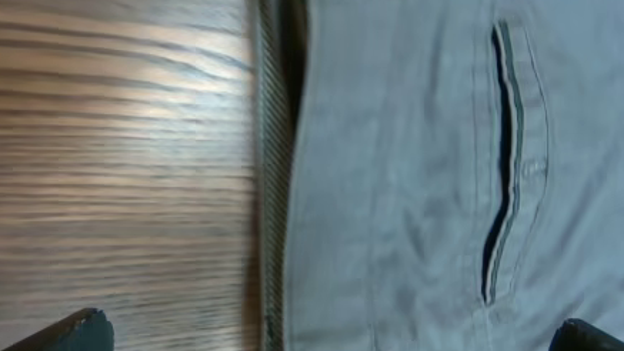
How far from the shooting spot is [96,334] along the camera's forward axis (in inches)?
3.64

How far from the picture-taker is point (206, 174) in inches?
7.26

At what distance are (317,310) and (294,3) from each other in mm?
114

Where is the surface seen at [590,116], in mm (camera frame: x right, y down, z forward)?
(139, -30, 224)

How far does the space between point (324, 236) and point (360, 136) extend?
41 mm

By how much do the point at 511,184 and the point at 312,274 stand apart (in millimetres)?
96

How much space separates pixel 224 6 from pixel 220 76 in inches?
1.04

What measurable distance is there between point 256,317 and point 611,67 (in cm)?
21.5

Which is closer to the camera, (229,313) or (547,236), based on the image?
(229,313)

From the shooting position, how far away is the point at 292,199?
16.8cm

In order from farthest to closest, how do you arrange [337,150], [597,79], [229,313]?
1. [597,79]
2. [229,313]
3. [337,150]

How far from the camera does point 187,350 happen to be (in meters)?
0.19

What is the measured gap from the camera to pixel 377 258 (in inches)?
7.38

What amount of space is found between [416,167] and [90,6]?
13.3 cm

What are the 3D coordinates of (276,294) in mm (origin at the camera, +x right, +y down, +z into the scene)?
(-13, 46, 179)

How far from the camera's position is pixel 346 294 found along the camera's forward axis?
0.18m

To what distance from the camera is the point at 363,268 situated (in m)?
0.19

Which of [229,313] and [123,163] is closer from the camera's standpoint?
[123,163]

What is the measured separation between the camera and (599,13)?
0.713 feet

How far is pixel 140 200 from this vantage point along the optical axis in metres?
0.18

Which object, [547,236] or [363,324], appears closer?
[363,324]

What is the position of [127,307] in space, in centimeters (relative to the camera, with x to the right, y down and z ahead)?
(-7.1, 5.1, 18.1)

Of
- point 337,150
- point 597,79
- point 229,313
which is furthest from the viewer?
point 597,79
